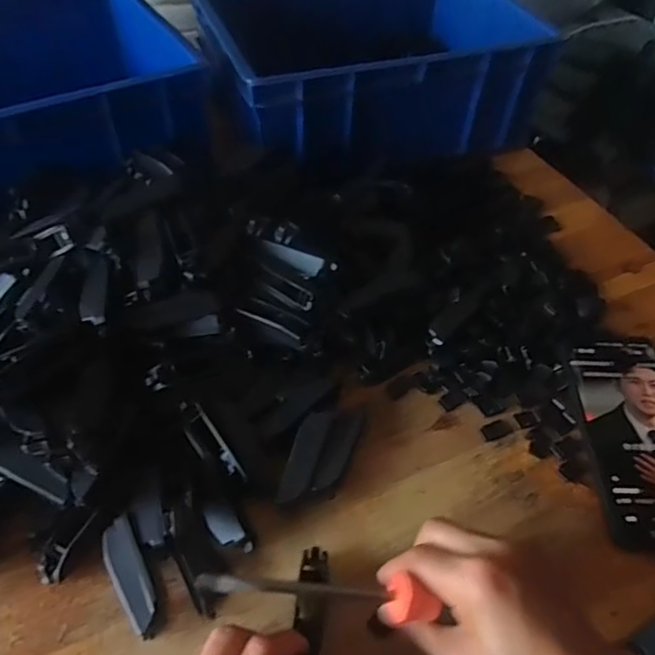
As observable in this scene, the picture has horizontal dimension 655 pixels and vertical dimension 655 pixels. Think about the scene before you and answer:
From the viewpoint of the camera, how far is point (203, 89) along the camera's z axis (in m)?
0.508

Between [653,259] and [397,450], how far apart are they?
330 millimetres

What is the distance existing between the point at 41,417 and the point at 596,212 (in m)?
0.530

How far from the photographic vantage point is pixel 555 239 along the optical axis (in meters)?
0.538

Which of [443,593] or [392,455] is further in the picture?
[392,455]

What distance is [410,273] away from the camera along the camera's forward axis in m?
0.445

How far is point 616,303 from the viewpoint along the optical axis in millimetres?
482

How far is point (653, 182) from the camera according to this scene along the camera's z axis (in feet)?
3.331

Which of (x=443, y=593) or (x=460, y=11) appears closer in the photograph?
(x=443, y=593)

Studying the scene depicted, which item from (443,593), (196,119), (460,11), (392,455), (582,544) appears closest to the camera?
(443,593)

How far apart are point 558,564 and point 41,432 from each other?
1.051 ft

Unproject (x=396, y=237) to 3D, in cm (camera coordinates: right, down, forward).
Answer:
(5.8, -7.5, 45.6)

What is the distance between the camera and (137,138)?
49.3 centimetres

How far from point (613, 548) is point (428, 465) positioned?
0.126m

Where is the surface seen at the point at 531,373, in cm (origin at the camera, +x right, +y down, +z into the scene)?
(16.1, 3.6, 42.6)

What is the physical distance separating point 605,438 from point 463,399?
0.334 feet

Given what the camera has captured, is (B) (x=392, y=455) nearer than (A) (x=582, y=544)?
No

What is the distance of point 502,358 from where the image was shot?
1.403 ft

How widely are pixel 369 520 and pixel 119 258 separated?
0.825ft

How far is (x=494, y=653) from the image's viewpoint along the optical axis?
0.819 feet

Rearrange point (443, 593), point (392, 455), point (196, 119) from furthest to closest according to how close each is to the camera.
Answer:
1. point (196, 119)
2. point (392, 455)
3. point (443, 593)

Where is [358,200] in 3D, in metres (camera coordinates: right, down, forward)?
(0.027, -0.110, 0.472)

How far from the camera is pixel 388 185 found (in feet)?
1.665
